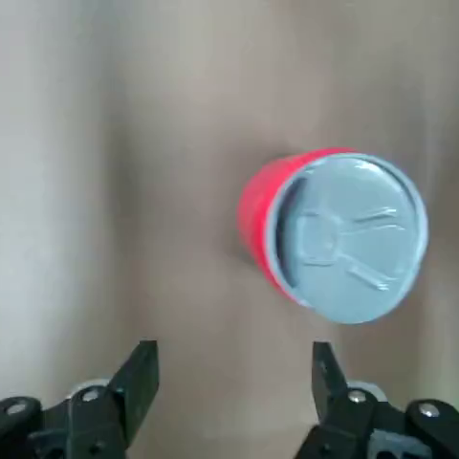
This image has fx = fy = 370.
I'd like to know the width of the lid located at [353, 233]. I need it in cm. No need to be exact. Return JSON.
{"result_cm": 16}
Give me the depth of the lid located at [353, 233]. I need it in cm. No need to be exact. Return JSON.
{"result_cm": 38}
